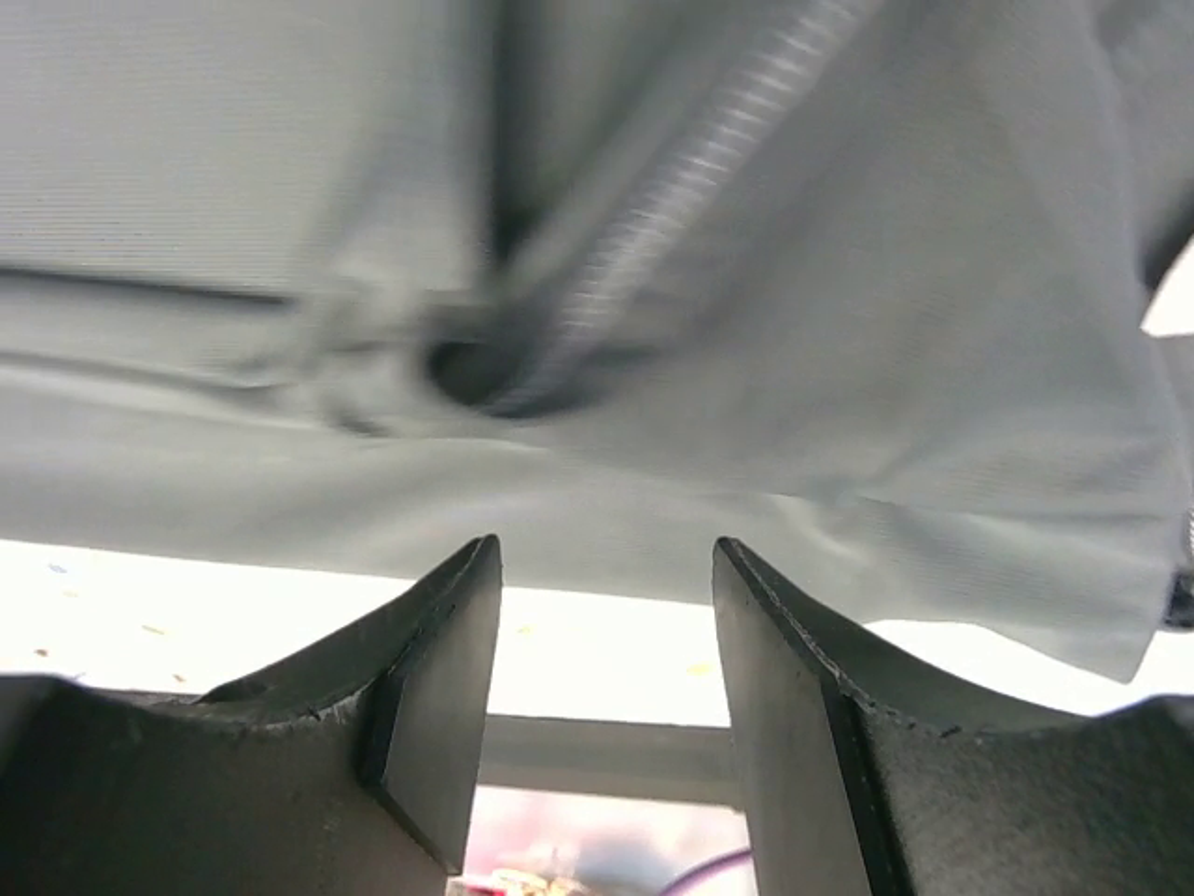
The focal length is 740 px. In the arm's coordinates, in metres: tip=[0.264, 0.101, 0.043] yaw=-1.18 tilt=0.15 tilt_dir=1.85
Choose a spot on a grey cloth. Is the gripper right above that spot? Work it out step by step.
Grey cloth: at (888, 374)
Spot straight below the gripper: (628, 420)
Offset right in the image ≈ 0.054 m
Offset up in the image ≈ 0.022 m
Image right, in the arm's axes = (cos(yaw), sin(yaw)) = (cos(-1.18), sin(-1.18)) = (0.381, -0.925)
Image up, in the arm's axes = (-sin(yaw), cos(yaw)) = (0.925, 0.381)
Move = offset right · image right + offset up · image up = 0.054 · (0.381, -0.925) + 0.022 · (0.925, 0.381) = (0.041, -0.042) m
Goal = tip + move = (0.264, 0.101) + (0.041, -0.042) = (0.305, 0.059) m
Length of the move = √(0.041² + (-0.042)²) = 0.059 m
Lined up (within 0.02 m)? 0.059 ≥ 0.02, so no
